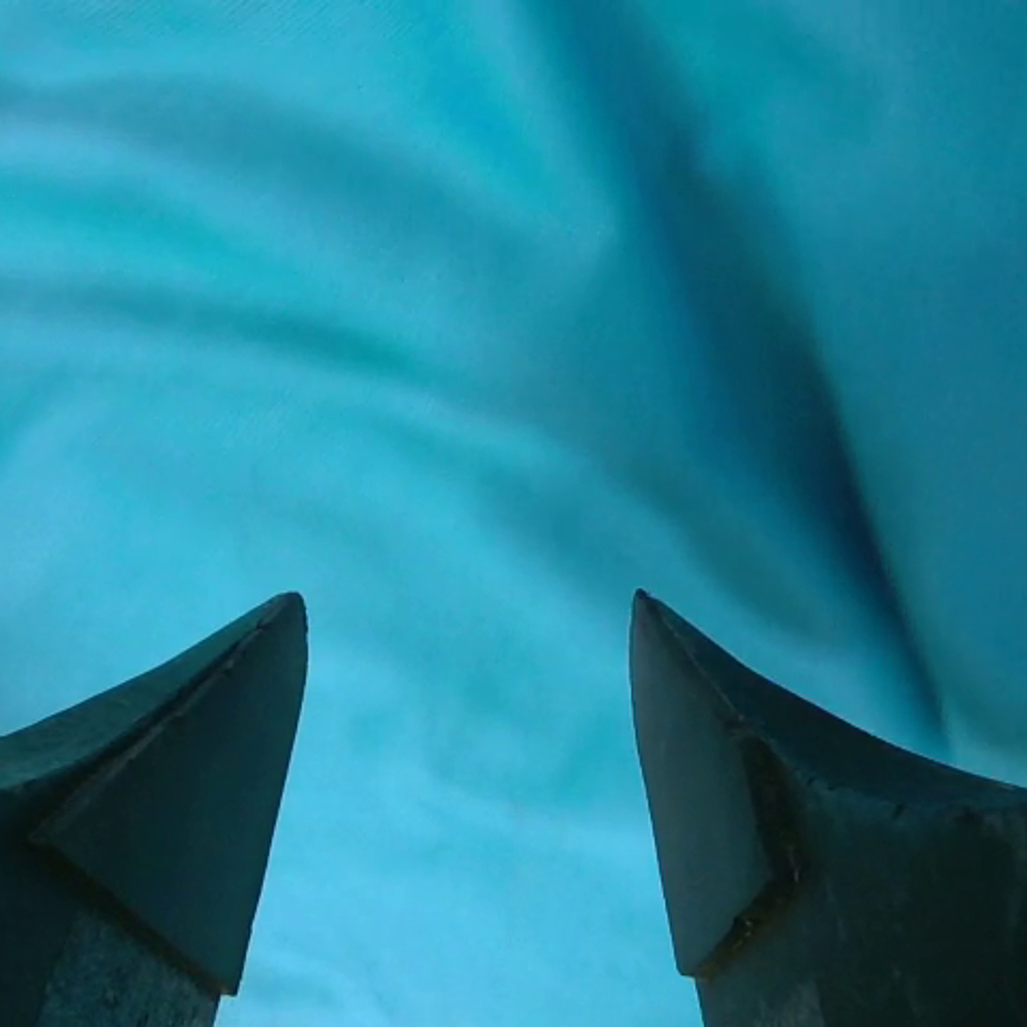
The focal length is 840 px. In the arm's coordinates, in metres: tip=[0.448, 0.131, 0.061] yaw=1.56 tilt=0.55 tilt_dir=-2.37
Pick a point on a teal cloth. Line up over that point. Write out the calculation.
Teal cloth: pixel (465, 322)
Where the gripper would land: (548, 511)
Offset right in the image ≈ -0.018 m
Offset up in the image ≈ 0.040 m
Image right, in the arm's axes = (cos(yaw), sin(yaw)) = (cos(1.56), sin(1.56)) = (0.011, 1.000)
Image up, in the arm's axes = (-sin(yaw), cos(yaw)) = (-1.000, 0.011)
Move = offset right × image right + offset up × image up = -0.018 × (0.011, 1.000) + 0.040 × (-1.000, 0.011) = (-0.040, -0.018) m
Goal = tip + move = (0.448, 0.131) + (-0.040, -0.018) = (0.408, 0.113) m
Distance to move = √((-0.040)² + (-0.018)²) = 0.044 m
Lined up before the move (within 0.02 m)? 0.044 ≥ 0.02, so no
